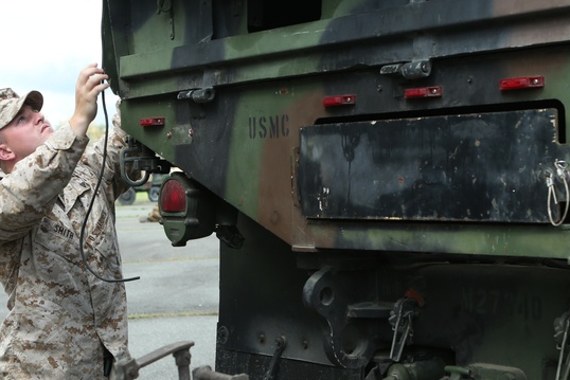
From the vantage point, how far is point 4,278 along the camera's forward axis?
379 cm

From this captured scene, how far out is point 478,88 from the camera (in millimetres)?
2904

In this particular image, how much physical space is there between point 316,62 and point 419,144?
0.47 m

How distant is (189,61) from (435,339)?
1.28m

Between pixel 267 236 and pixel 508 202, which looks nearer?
pixel 508 202

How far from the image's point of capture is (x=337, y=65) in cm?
322

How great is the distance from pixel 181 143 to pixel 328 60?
790 millimetres

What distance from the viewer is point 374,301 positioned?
3553 millimetres

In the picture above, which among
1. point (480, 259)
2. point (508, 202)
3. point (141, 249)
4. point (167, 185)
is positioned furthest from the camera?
point (141, 249)

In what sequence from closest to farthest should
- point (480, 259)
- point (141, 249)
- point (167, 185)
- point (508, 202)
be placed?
1. point (508, 202)
2. point (480, 259)
3. point (167, 185)
4. point (141, 249)

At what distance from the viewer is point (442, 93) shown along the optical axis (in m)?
2.98

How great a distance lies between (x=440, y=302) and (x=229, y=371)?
1.11m

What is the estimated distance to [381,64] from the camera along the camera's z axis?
310 centimetres

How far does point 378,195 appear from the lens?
3.12 meters

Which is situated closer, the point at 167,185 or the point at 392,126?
the point at 392,126

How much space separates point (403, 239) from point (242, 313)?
47.1 inches

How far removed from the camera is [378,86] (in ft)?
10.3

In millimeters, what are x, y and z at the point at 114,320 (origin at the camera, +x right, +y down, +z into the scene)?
(-608, 467, 3781)

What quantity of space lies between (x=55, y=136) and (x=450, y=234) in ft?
4.30

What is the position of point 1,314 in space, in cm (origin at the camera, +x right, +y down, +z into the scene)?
(-261, 115, 976)

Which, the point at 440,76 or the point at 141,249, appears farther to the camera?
the point at 141,249

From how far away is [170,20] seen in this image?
12.6 ft

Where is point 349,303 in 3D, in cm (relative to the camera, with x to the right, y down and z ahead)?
(21, 38, 349)
